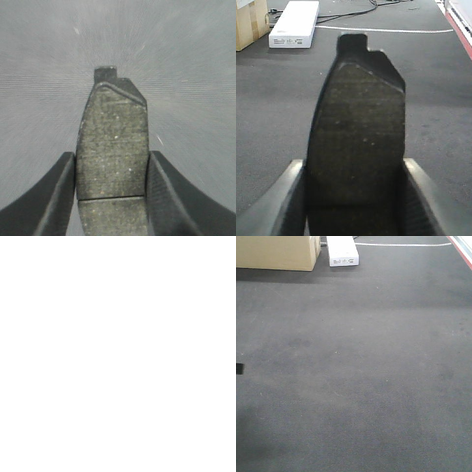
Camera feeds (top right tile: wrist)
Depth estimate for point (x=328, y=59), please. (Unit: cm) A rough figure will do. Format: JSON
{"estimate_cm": 101}

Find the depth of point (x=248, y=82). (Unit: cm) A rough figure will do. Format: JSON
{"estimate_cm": 85}

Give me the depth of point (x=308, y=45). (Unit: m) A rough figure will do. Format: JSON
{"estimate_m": 1.09}

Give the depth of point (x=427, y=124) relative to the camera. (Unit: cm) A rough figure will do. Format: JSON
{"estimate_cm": 69}

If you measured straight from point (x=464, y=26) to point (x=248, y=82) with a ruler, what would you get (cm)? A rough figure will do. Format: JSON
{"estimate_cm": 92}

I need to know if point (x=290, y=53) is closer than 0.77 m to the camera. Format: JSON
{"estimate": false}

